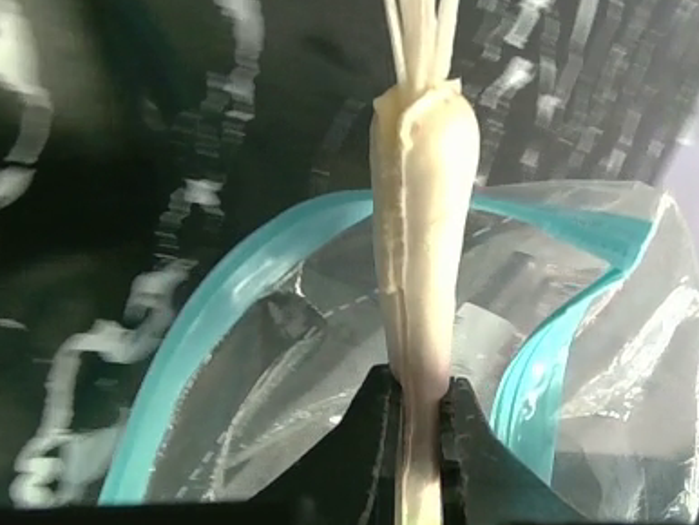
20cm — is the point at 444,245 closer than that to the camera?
yes
